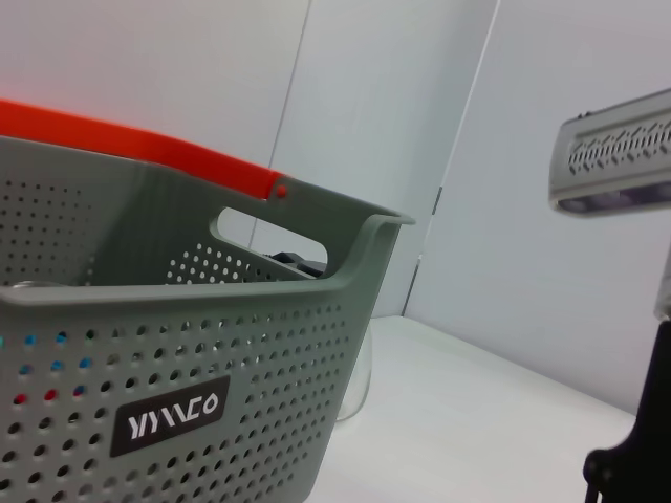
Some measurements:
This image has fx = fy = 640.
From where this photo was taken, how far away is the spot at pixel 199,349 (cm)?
about 26cm

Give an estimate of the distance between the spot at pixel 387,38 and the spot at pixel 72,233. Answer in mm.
about 433mm

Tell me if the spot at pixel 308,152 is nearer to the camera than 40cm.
no

